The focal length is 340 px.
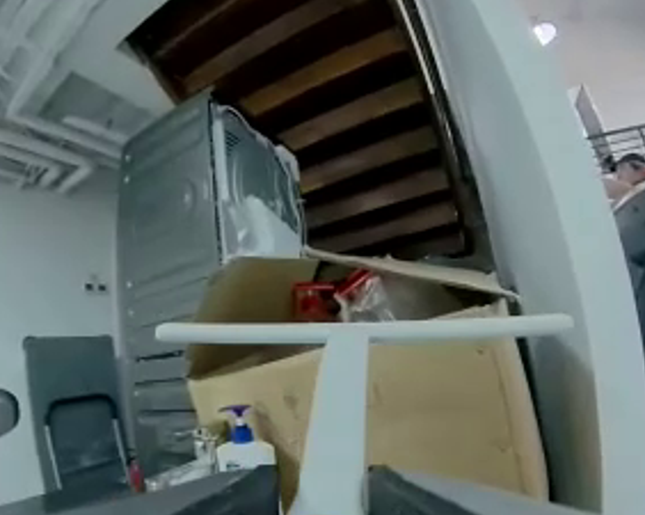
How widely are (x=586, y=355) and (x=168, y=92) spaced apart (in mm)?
2085

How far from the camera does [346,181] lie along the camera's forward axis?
6.956 feet

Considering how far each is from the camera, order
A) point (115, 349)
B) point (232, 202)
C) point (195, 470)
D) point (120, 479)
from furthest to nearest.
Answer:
point (115, 349), point (120, 479), point (232, 202), point (195, 470)

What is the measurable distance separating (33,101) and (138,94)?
61.5 centimetres

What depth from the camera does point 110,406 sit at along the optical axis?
2009mm

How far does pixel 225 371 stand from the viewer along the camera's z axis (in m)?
0.717

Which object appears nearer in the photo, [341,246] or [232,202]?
[232,202]

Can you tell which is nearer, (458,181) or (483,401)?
(483,401)

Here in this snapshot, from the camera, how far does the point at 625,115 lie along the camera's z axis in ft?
11.083

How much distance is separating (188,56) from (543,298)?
1.953 metres

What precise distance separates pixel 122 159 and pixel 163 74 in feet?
2.576

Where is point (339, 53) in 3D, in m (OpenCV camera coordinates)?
(0.085, -1.024, 1.633)

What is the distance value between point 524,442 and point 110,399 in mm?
2518

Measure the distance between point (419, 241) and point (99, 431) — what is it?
8.294 ft

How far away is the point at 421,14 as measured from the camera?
167.0cm

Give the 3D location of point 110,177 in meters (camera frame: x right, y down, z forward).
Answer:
(-1.837, -0.734, 2.747)

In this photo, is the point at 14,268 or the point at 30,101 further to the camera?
the point at 14,268

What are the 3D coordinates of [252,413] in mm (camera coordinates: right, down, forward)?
(-108, 237, 489)

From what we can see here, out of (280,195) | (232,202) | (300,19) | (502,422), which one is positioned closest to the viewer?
(502,422)

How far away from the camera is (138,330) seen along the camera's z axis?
104.0 cm

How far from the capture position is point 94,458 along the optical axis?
5.779 ft

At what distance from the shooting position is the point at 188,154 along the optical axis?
3.478 ft

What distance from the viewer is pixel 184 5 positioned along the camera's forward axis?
154.5cm
